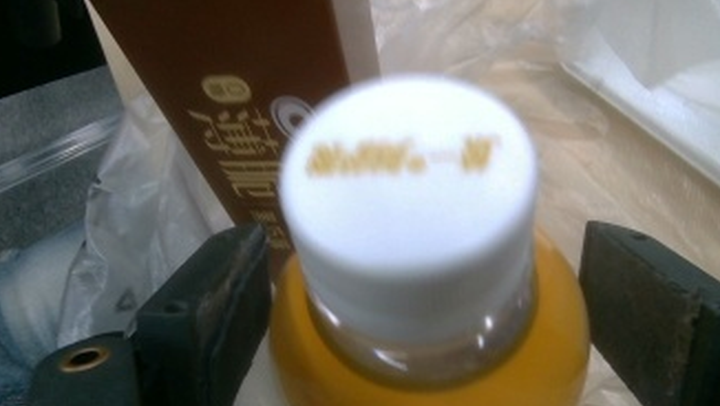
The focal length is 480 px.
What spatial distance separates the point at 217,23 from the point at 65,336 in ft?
0.497

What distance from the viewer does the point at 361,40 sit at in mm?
132

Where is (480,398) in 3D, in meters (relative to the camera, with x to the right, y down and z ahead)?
(0.019, 0.030, 0.072)

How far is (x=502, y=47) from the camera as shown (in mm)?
237

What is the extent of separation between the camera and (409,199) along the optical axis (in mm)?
51

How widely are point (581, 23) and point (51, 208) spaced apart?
133.6cm

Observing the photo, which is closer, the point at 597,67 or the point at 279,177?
the point at 279,177

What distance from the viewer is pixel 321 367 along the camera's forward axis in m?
0.064

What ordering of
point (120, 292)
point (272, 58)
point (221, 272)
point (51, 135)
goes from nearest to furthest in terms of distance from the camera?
point (221, 272)
point (272, 58)
point (120, 292)
point (51, 135)

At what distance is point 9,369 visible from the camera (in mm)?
298

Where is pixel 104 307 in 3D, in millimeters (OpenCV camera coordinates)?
(-106, 44, 201)

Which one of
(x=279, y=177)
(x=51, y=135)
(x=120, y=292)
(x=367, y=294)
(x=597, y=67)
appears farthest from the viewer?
(x=51, y=135)

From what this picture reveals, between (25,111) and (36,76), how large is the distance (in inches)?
7.00

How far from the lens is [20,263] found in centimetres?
35.7

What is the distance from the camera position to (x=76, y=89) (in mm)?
1448

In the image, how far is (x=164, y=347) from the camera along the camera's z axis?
0.066 m

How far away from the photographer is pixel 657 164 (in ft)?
0.785

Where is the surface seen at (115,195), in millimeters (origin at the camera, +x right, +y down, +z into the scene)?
(-112, -3, 226)

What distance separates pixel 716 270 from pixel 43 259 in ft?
1.369

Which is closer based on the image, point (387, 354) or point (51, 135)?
point (387, 354)

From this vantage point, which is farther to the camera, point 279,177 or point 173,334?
point 279,177

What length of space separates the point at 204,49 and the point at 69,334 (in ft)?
0.465

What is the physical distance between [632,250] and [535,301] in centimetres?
2.5
